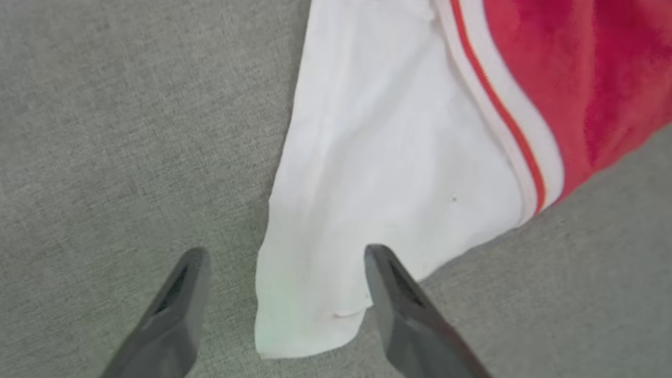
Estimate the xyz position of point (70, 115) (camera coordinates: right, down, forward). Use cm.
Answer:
(-10.4, -2.9, 14.3)

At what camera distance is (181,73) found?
15.3 centimetres

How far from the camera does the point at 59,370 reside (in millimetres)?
137

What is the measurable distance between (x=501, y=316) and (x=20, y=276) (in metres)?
0.203

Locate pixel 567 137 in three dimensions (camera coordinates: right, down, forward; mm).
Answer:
(87, -20, 158)

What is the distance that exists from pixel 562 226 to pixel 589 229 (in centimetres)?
1.5

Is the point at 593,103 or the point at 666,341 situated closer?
the point at 593,103

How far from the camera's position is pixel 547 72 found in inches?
6.22

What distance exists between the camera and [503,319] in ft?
0.605

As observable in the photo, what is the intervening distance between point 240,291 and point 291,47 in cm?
10.3

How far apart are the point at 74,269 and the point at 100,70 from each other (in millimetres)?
80

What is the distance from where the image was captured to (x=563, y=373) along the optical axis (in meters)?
0.194

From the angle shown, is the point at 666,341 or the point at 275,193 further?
the point at 666,341

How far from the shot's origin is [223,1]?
15.9cm

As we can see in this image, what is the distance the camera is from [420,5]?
162 mm

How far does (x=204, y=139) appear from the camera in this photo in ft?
0.503

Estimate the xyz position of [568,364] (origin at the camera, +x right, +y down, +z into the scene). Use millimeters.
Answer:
(111, 84, 195)

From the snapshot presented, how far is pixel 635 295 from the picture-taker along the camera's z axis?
204mm

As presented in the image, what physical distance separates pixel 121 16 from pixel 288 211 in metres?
0.105

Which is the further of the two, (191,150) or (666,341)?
(666,341)

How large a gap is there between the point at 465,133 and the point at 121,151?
0.442 feet
